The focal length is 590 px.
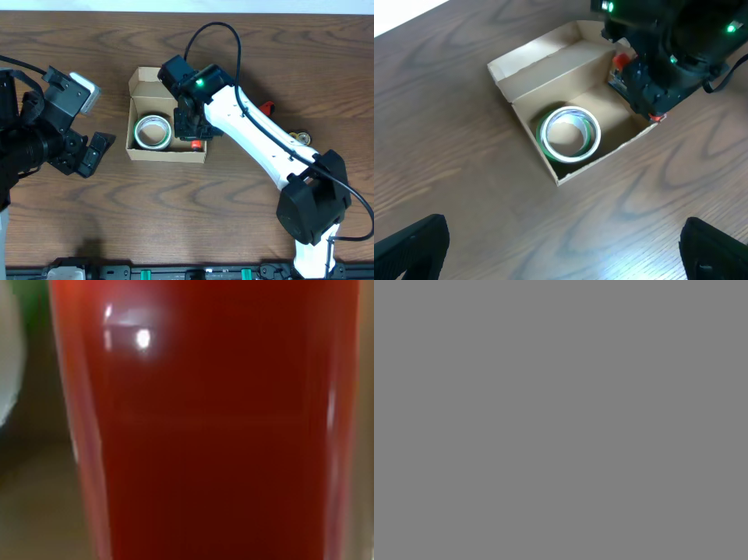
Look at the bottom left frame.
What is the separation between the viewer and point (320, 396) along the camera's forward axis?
0.050 m

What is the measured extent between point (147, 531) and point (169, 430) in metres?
0.011

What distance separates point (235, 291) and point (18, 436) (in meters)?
0.180

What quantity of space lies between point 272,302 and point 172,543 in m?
0.025

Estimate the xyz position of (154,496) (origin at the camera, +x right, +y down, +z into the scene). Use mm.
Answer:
(-3, 7, 55)

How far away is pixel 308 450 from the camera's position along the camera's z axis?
52mm

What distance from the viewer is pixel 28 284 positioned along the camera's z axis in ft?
0.545

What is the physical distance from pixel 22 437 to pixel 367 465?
0.407ft

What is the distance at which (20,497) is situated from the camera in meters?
0.183

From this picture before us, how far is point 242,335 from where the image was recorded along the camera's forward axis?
0.048 m

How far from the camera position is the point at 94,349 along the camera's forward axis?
0.164 feet

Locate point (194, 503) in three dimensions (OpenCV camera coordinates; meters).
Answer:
(0.001, 0.008, 0.055)

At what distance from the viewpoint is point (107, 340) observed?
1.94 inches

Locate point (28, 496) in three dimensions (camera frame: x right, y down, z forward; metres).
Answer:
(-0.048, 0.023, 0.184)

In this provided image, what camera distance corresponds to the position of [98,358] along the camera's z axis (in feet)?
0.164

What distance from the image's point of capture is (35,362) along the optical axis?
0.675 feet
